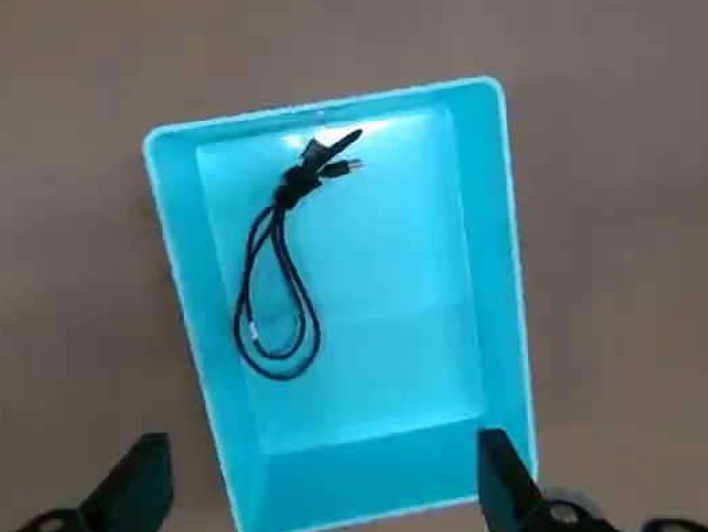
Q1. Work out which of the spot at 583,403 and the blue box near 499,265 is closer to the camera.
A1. blue box near 499,265

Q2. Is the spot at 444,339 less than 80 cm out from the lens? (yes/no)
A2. yes

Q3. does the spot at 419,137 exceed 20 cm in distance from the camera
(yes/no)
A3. yes

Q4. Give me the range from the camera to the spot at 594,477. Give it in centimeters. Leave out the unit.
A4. 54.2

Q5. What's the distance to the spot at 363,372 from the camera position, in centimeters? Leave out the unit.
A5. 49.5

